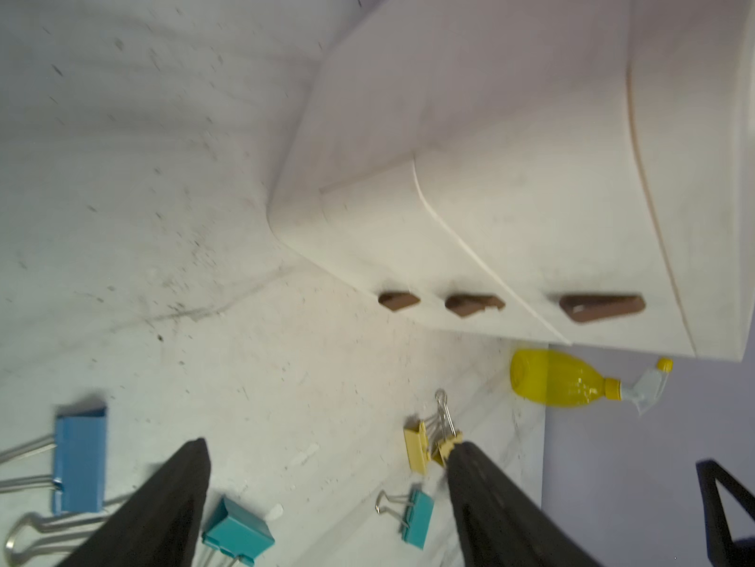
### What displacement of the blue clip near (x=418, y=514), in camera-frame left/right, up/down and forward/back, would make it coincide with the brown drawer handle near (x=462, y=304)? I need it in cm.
right: 0.3 / up: 24.0 / back: 12.0

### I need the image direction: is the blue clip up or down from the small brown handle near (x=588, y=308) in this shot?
down

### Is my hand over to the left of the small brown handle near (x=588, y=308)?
Yes.

